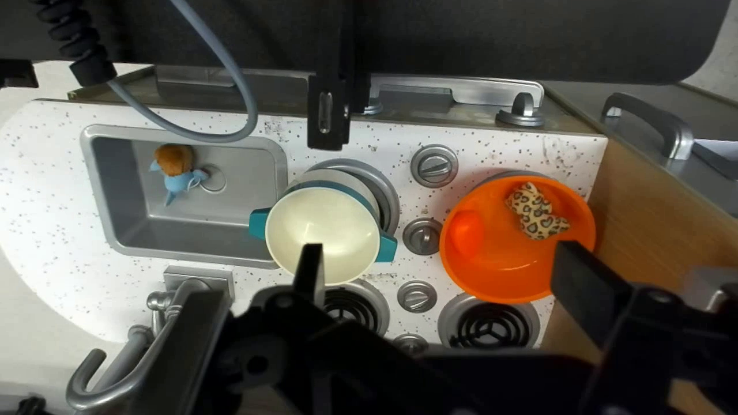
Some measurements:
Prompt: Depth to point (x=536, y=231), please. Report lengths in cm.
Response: About 45.5 centimetres.

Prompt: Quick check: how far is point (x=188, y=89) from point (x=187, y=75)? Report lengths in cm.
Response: About 4.1 centimetres.

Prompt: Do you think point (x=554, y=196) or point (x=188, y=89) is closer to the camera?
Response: Point (x=554, y=196).

